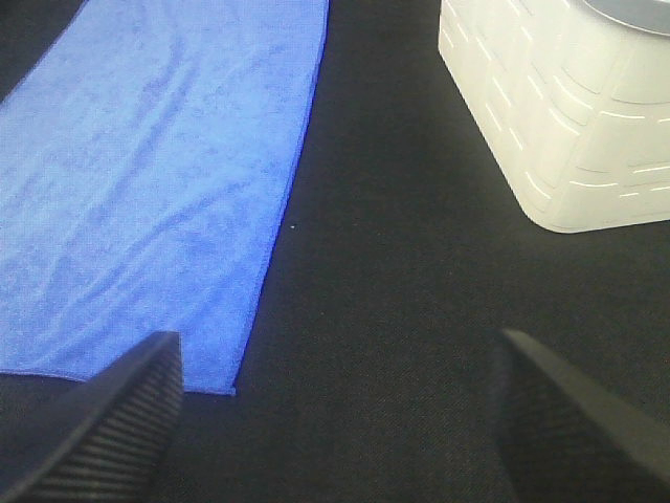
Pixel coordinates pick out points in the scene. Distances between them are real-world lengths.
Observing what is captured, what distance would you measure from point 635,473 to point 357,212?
37.7cm

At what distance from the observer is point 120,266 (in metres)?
0.414

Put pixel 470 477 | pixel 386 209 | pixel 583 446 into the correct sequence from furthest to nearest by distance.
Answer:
1. pixel 386 209
2. pixel 470 477
3. pixel 583 446

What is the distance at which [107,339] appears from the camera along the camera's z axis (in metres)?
0.377

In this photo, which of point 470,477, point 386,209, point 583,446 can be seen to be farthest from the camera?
point 386,209

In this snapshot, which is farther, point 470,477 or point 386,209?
point 386,209

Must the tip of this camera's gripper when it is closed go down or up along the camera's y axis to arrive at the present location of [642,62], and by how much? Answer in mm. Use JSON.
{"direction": "up", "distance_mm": 124}

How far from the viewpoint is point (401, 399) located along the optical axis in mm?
348

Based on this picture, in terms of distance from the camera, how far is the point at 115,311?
391 millimetres

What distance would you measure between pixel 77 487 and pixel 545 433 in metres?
0.076

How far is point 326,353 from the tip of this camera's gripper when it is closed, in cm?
25.3

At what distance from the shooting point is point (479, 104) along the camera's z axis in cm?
47.4

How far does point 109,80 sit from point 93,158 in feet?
0.346

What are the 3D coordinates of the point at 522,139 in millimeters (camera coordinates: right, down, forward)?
(143, -71, 401)

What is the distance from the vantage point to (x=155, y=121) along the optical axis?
1.631ft

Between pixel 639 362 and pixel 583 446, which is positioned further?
pixel 639 362

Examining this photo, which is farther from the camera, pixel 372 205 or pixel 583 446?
pixel 372 205

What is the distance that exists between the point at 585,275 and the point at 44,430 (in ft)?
1.309

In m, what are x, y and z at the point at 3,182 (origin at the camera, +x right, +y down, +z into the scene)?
(-0.284, -0.043, 0.453)

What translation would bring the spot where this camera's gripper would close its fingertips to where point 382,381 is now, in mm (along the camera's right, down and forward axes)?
(32, 69, 235)

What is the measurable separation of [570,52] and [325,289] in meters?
0.226

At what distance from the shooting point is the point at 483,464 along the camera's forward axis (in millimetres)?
326

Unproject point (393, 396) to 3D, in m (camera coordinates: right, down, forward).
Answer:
(0.038, 0.108, 0.349)

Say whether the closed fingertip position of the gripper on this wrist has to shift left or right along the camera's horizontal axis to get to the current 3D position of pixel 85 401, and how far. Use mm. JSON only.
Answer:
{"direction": "left", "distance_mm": 40}

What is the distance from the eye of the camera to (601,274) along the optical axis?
401 millimetres

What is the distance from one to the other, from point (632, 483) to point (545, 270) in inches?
14.06

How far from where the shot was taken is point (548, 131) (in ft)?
1.188
